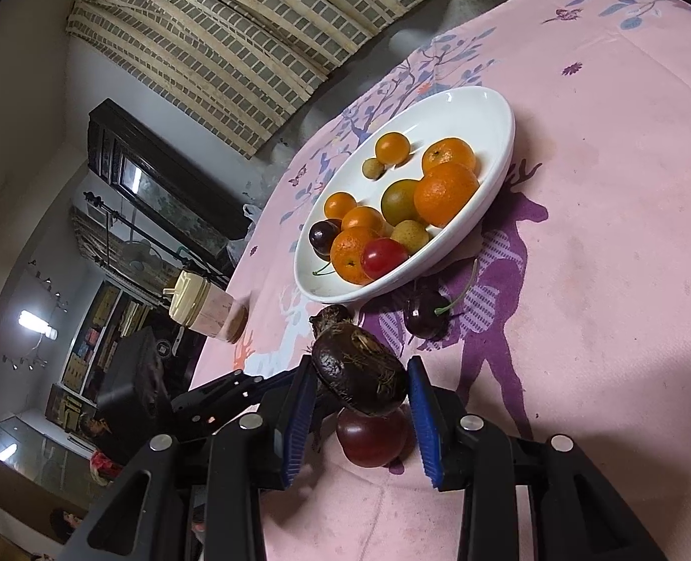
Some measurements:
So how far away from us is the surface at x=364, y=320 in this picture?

roughly 24.1 cm

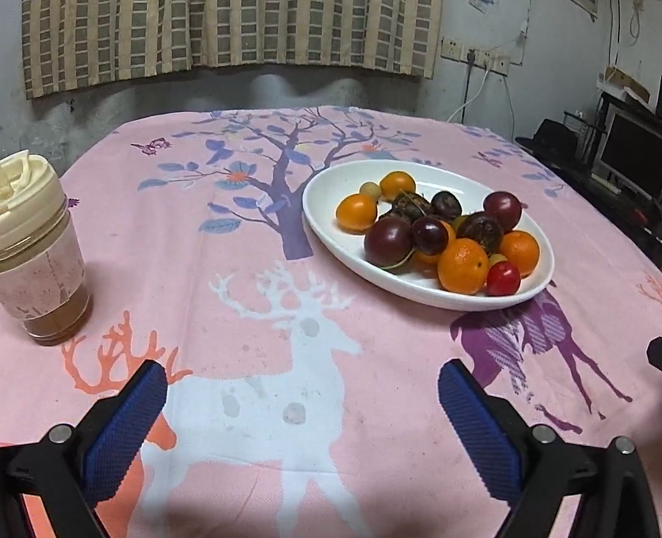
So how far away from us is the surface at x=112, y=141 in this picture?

roughly 47.5 cm

